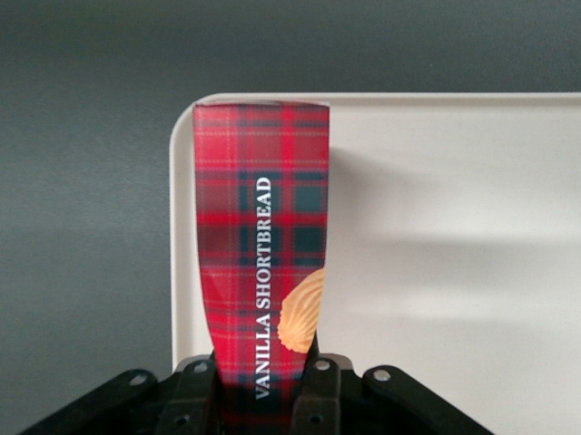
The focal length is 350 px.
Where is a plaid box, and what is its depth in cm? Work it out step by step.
Location: (247, 142)
Edge pixels: (201, 268), (320, 268)
Size in the image = 320 - 201 = 119 px
Real size ≈ 3.6 cm
Depth = focal length * real size / size in the image = 350 * 3.6 / 119 = 10.6 cm
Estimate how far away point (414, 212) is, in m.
0.224
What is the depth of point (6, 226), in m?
0.234
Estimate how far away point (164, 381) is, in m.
0.116
